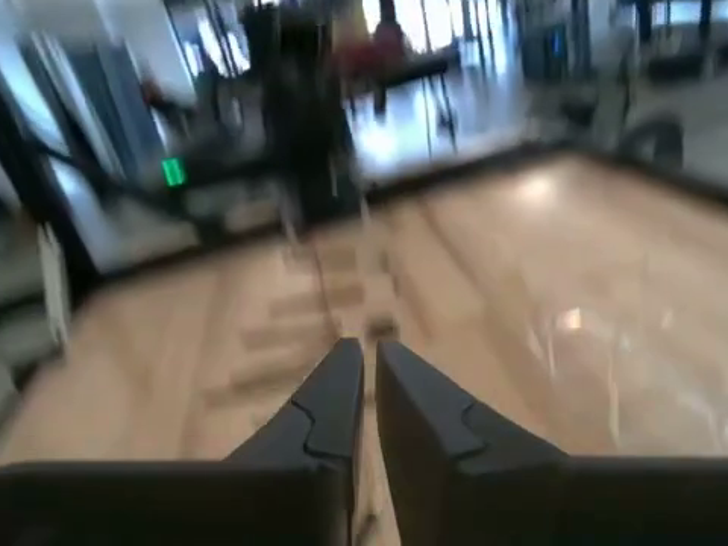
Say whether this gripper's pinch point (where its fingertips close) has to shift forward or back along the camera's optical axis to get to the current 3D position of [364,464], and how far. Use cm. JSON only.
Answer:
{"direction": "forward", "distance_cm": 21.0}

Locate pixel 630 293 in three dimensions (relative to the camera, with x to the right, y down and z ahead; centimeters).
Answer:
(21.3, 1.7, 41.4)

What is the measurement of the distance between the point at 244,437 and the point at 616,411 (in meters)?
0.253

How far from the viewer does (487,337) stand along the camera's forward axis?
0.406 metres

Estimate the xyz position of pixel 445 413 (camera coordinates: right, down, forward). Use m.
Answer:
(0.012, 0.020, 0.073)

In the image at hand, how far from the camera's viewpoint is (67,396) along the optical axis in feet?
1.532

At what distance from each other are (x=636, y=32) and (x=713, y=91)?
0.872 metres

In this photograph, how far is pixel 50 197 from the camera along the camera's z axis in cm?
61.5

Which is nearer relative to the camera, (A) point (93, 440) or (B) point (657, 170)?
(A) point (93, 440)

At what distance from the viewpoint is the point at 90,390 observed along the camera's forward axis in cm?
46.9

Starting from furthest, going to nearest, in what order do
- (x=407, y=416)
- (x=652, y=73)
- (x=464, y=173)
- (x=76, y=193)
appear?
(x=652, y=73) > (x=464, y=173) > (x=76, y=193) > (x=407, y=416)

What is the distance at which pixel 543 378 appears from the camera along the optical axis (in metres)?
0.354

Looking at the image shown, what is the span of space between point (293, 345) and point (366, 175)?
386 mm

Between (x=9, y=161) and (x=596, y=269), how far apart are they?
0.679m

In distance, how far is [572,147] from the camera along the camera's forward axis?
0.715 metres

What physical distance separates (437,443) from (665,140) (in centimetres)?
69.1

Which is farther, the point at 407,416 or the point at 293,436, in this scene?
the point at 407,416

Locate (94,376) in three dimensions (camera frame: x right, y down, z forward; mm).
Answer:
(-279, 108, 486)

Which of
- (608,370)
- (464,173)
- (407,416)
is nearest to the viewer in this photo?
(407,416)

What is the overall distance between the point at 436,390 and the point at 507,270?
0.426 meters

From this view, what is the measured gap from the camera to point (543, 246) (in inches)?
20.13

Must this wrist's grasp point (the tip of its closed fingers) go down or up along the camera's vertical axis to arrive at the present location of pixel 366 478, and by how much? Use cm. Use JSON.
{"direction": "down", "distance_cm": 11.0}

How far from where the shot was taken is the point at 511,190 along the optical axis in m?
0.655

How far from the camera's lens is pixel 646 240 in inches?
18.83

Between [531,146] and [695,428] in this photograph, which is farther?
[531,146]

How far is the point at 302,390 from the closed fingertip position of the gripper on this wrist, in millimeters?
34

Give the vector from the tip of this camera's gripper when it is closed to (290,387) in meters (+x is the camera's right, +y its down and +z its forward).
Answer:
(-0.063, 0.076, 0.295)
